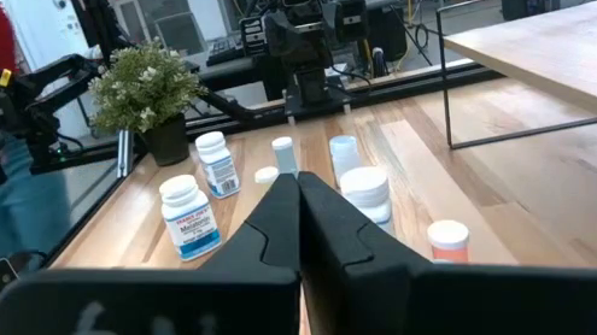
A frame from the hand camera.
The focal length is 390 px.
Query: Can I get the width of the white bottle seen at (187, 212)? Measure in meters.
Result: Roughly 0.048 m.
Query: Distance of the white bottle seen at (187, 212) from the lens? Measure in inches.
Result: It's roughly 16.2 in from the lens.
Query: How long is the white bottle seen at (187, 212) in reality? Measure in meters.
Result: It's about 0.090 m long.
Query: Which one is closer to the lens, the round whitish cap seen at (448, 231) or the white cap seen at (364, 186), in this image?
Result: Closer: the round whitish cap
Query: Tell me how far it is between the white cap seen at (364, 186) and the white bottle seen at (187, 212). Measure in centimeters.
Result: Looks like 18.9 cm.
